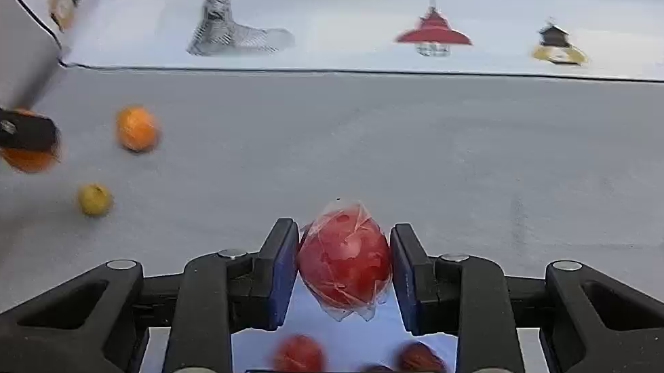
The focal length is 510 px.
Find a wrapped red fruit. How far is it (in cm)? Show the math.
Position in the image: (344, 262)
Edges: (311, 292), (385, 236)
Apparent size = √((385 − 311)² + (292 − 236)²) = 93 px
True size ≈ 2.5 cm
Distance from the camera = focal length × true size / apparent size = 510 × 2.5 / 93 = 13.7 cm
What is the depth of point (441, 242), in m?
0.337
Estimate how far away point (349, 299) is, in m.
0.129
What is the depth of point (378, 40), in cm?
54.6
